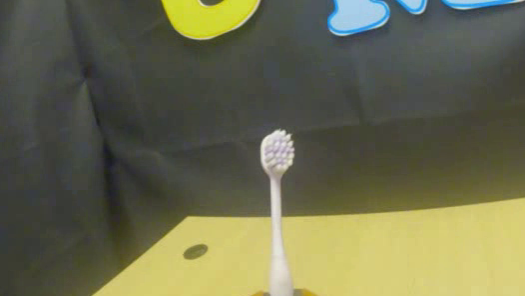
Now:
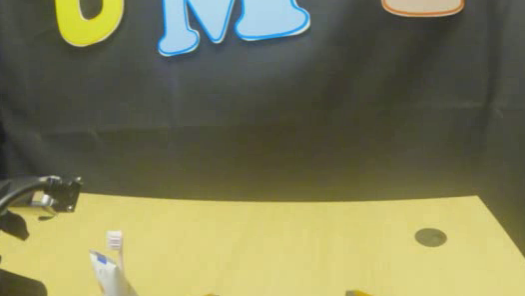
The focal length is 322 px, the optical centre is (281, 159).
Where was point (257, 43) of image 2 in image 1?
[471, 12]
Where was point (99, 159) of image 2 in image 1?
[253, 173]
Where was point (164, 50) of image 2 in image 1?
[337, 28]
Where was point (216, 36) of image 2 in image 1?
[414, 6]
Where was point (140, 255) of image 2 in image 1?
out of view
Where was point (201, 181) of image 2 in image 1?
[405, 188]
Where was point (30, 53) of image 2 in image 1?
[133, 57]
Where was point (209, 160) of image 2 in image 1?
[418, 161]
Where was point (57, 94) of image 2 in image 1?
[182, 100]
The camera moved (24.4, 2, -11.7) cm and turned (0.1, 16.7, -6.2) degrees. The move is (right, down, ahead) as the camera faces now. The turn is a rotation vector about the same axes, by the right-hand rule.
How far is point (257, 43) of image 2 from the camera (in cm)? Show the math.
Same point in image 1: (471, 12)
Lens distortion: too large to triangulate
Depth by eye ~ 57.4 cm
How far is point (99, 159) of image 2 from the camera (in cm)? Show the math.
Same point in image 1: (253, 173)
Lens distortion: too large to triangulate
Depth by eye ~ 83.6 cm
